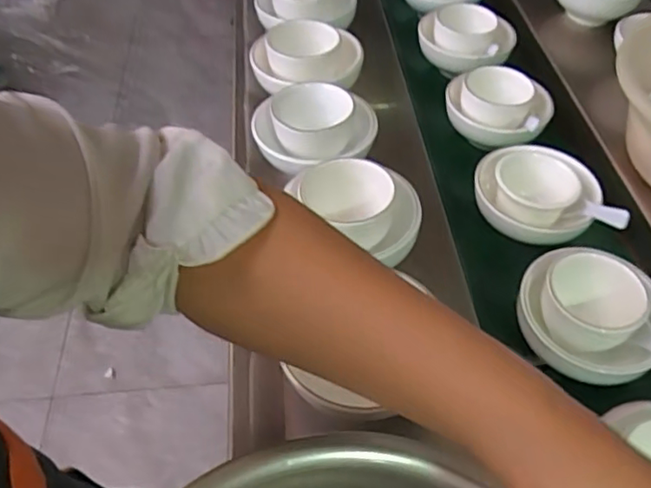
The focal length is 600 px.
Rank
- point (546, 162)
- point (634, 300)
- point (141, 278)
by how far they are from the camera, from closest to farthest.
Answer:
point (141, 278) < point (634, 300) < point (546, 162)

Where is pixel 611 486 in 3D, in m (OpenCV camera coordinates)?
(0.089, 0.075, 0.179)

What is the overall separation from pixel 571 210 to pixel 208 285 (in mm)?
407

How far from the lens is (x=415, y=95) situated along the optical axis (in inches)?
30.65

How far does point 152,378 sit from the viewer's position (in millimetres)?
1453

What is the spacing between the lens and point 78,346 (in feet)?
4.902

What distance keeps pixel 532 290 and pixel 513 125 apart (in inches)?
8.17

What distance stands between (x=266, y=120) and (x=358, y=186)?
0.123 m

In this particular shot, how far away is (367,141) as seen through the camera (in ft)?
1.822

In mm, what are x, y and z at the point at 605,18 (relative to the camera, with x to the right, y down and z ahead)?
(383, -307, 815)

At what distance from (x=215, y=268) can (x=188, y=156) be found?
5.8cm

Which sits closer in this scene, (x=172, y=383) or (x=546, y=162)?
(x=546, y=162)

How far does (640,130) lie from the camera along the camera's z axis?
1.850 feet

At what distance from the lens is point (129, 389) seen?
1435 millimetres

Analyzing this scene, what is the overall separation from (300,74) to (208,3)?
2261 mm

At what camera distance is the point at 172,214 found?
0.850 feet

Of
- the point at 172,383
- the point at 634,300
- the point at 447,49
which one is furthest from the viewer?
the point at 172,383

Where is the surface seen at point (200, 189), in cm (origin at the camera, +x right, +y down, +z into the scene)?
(-5.3, -2.3, 26.4)

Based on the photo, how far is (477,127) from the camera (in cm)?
64.4

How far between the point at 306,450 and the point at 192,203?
0.135 m

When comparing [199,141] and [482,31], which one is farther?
[482,31]

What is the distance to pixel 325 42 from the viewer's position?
2.100 ft
